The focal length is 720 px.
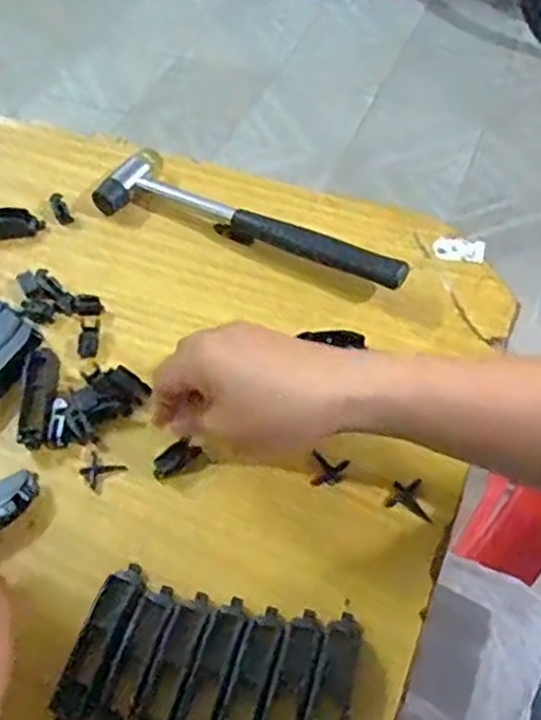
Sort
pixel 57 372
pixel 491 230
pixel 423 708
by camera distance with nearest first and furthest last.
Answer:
pixel 57 372
pixel 423 708
pixel 491 230

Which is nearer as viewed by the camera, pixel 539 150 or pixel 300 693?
pixel 300 693

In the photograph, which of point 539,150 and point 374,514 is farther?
point 539,150

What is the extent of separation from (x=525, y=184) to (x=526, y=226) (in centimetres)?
11.0

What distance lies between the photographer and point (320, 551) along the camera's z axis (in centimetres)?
38.0

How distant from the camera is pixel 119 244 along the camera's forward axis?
0.530 m

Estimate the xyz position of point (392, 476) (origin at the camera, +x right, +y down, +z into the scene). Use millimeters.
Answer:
(68, 65, 408)

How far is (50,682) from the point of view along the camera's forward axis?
0.348 meters

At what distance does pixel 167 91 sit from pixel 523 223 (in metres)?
1.036

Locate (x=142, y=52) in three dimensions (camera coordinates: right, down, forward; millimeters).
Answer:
(-382, -915, 2105)

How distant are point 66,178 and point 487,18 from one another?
197.4 cm

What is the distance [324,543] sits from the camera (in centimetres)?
38.2

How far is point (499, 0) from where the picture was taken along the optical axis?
2.228m

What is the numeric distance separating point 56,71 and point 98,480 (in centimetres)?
209.4

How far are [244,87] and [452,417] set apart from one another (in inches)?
72.44

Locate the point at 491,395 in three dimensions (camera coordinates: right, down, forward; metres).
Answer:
(0.102, 0.016, 0.334)

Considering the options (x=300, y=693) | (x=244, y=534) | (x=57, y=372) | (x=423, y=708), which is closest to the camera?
(x=300, y=693)

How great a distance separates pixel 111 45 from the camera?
7.144 ft

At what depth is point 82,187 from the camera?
574 mm

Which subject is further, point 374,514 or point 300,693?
point 374,514

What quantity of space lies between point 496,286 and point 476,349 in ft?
0.193

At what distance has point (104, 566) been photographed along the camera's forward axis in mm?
384

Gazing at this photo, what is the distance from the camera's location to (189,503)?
402 millimetres
